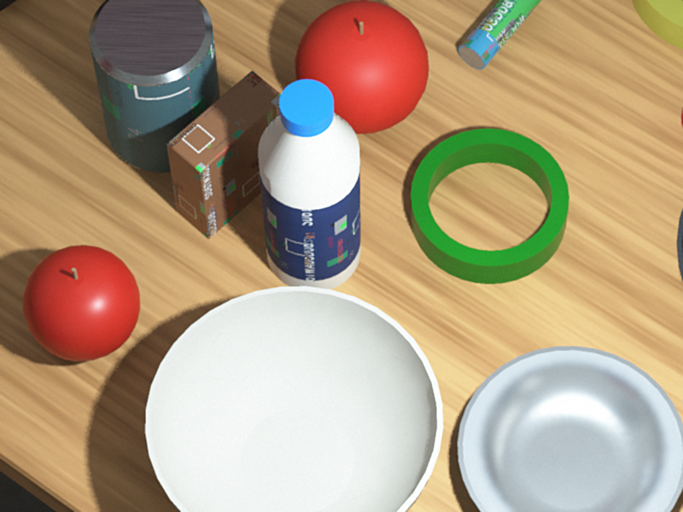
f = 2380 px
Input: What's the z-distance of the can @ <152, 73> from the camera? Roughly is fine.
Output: 1.4 meters
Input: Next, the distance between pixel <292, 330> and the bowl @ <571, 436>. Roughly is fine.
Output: 0.2 meters
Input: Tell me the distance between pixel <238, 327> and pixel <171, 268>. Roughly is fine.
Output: 0.1 meters
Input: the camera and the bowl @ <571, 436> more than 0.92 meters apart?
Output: yes
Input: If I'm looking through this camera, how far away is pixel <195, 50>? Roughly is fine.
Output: 1.4 meters
